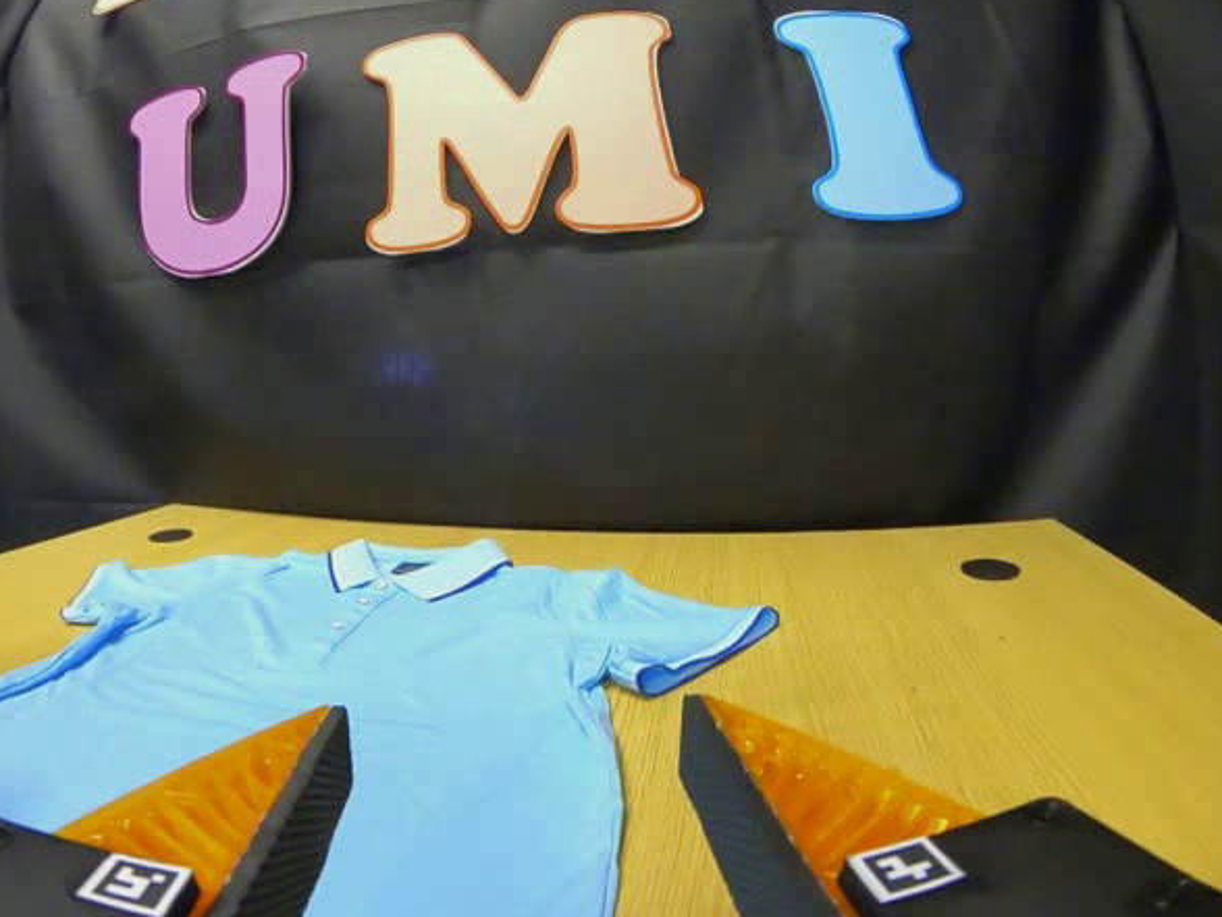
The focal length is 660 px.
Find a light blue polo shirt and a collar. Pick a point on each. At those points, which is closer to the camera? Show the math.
Light blue polo shirt: pixel (462, 645), depth: about 41.7 cm
Collar: pixel (472, 562), depth: about 57.3 cm
Depths: 41.7 < 57.3
Closer to the camera: light blue polo shirt
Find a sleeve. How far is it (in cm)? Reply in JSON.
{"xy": [655, 635], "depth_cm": 41.7}
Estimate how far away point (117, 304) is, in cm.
78.9
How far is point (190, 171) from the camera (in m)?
0.74
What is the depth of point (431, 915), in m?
0.19
